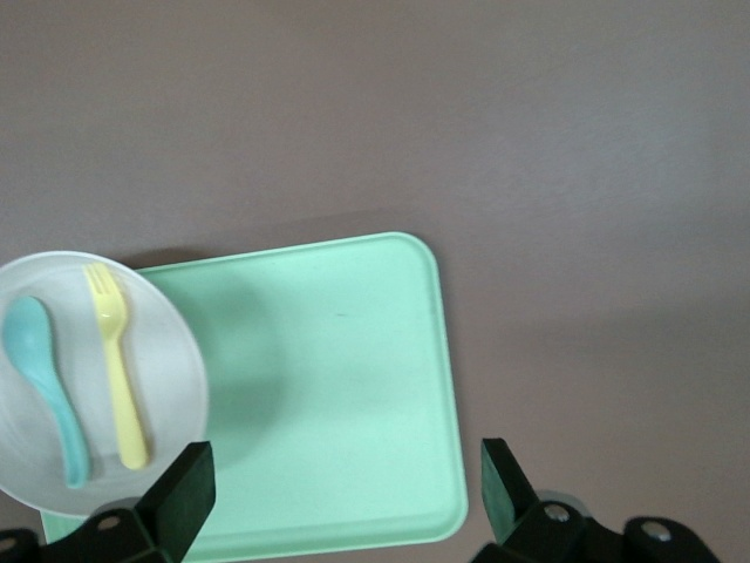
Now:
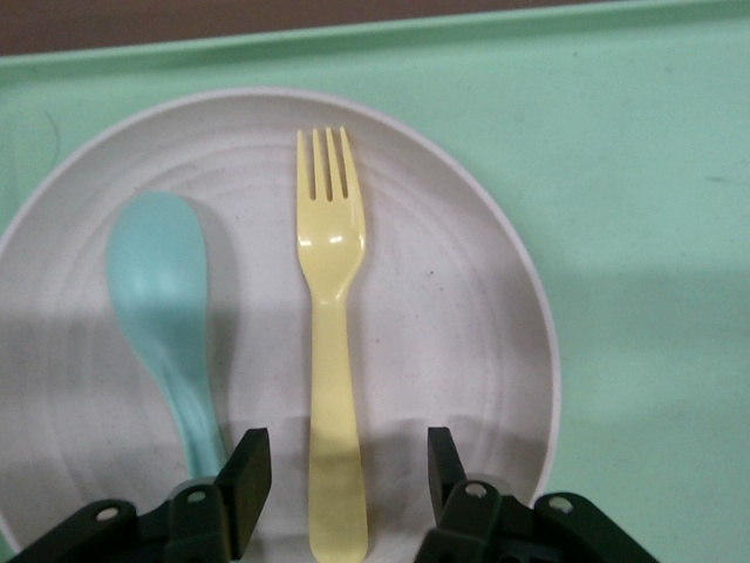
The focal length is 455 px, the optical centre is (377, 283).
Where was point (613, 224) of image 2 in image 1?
[299, 337]
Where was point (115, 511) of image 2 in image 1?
on the gripper
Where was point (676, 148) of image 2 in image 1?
[323, 301]
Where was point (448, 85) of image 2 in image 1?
[220, 278]
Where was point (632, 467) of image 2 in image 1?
[319, 442]
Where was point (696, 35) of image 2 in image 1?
[327, 250]
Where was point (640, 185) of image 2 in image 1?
[309, 319]
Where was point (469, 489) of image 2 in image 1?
on the gripper
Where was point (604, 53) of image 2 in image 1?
[287, 260]
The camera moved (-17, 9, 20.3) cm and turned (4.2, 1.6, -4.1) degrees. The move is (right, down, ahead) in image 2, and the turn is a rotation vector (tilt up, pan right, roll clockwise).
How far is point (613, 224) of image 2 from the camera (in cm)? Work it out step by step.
Match in image 1: (299, 337)
Lens distortion: small
With the camera's turn undone = (299, 337) rotated by (-4.2, -1.6, 4.1) degrees = (280, 365)
Disparity in x = 280 - 613 = -333 px
Pixels from centre = 280 - 377 = -97 px
Depth = (focal length × move right - pixels from centre × move ahead) / disparity = (455 × (-17) - (-97) × 20.3) / (-333) = (-7735 - (-1969.1)) / (-333) = -5765.9 / (-333) = 17.3 cm
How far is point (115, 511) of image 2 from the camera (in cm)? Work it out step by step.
Match in image 1: it moves with the camera, so can't triangulate
Depth by eye ≈ 10.5 cm
